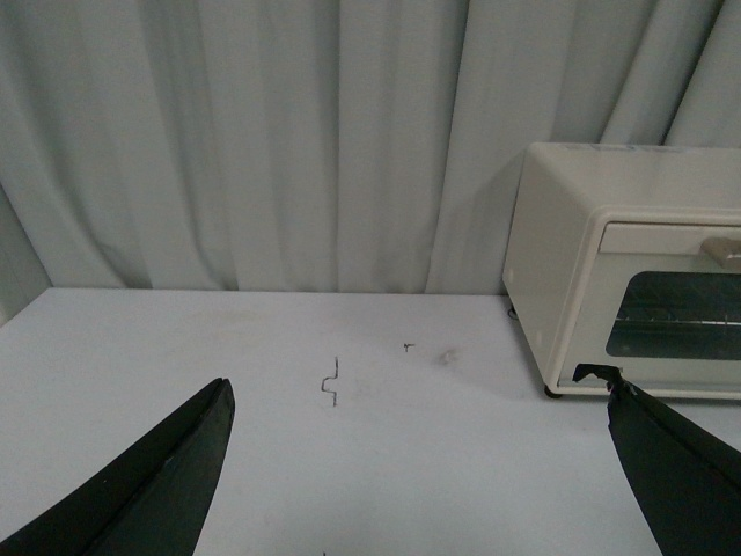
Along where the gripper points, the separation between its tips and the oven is 237 mm.
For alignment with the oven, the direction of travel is right.
